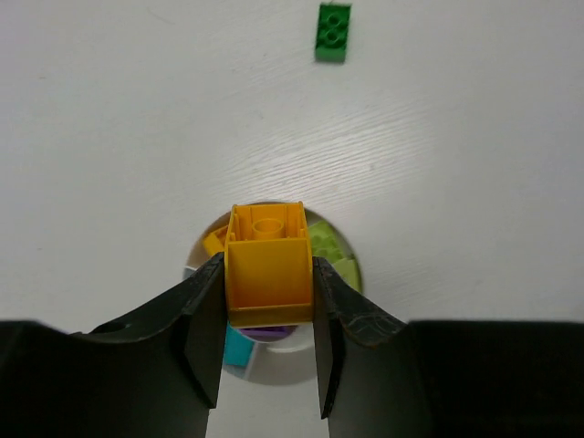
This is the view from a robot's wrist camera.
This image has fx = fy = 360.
How far into the scene is point (x=547, y=191), counting from the camera (inches)?
Answer:
About 13.6 inches.
How far does the orange lego @ (x=266, y=239) lie from the point of view of this shot (inches)?
Answer:
About 5.9 inches.
How much distance separates the camera from point (x=238, y=302) (inches)?
Answer:
About 5.3 inches.
Please report the distance between the lens and point (x=161, y=136). (Unit: inches)
Answer:
About 15.4 inches.
